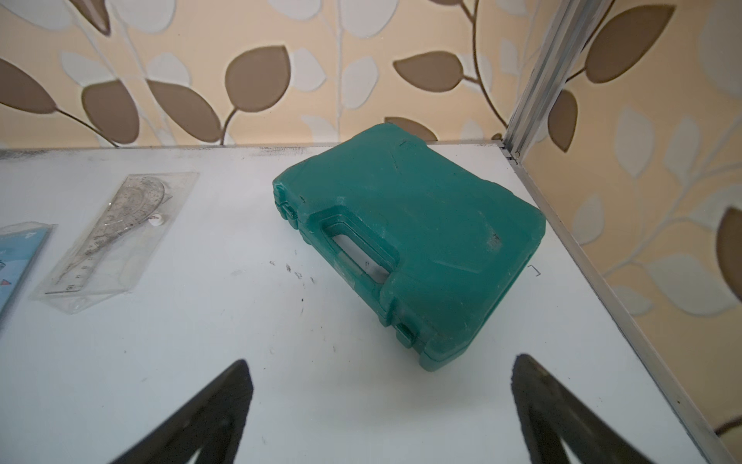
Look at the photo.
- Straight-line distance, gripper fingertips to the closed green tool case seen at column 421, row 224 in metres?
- 0.167 metres.
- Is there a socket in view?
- No.
